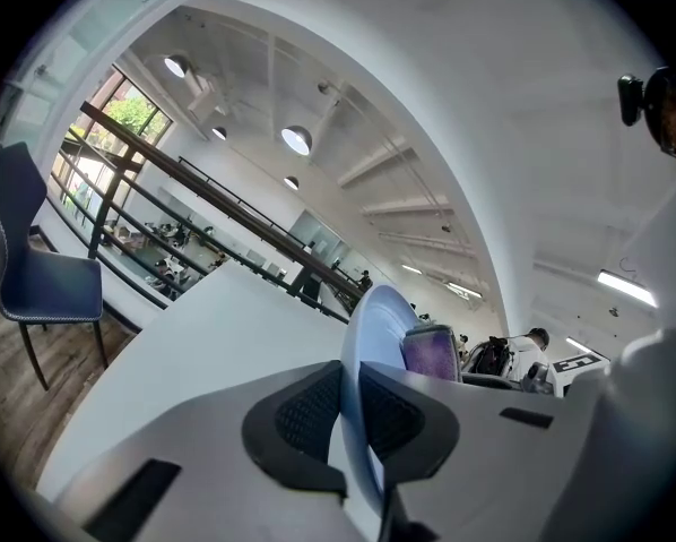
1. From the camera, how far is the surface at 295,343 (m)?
0.53
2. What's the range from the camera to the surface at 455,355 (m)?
0.16
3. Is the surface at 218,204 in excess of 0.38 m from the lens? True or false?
true
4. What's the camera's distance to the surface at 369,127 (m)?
3.03
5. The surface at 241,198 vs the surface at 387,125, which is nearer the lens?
surface at 387,125
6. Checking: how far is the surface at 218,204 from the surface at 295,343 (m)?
0.79
